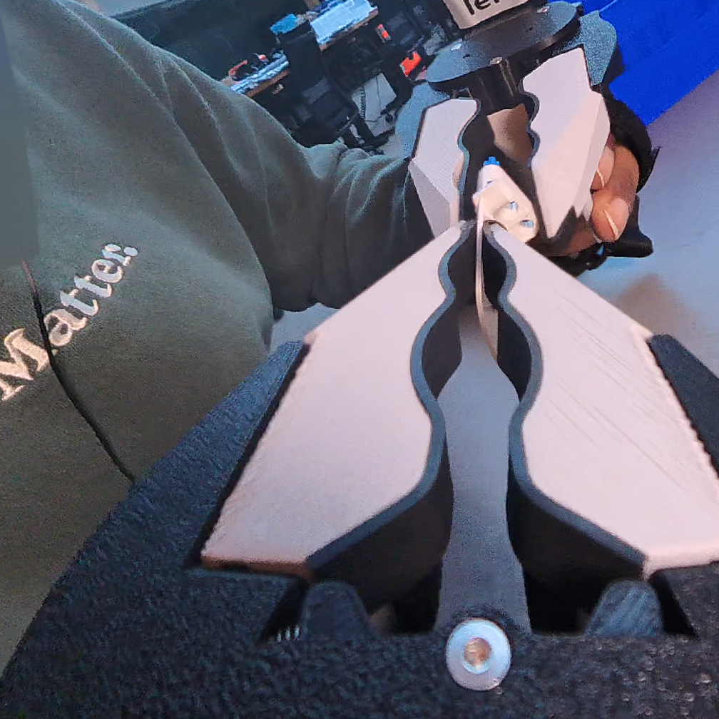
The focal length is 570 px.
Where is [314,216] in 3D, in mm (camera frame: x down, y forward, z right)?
(-112, 448, -32)

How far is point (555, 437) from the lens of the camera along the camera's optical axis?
7.6 cm

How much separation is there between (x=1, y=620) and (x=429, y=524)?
181mm

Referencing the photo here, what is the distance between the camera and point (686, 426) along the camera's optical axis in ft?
0.242

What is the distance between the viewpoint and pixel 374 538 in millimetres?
70

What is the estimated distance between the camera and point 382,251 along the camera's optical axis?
0.409 m

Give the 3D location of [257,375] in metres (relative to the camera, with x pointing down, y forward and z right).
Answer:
(0.002, 0.095, -0.015)

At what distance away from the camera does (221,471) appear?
81mm

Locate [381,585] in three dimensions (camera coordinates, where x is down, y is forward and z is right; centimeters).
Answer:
(2.7, 7.5, 0.4)

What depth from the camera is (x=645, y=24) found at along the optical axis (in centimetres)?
37.4

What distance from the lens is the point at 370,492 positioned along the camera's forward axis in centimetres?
7.5

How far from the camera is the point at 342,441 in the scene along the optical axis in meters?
0.082

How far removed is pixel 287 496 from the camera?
3.01 inches
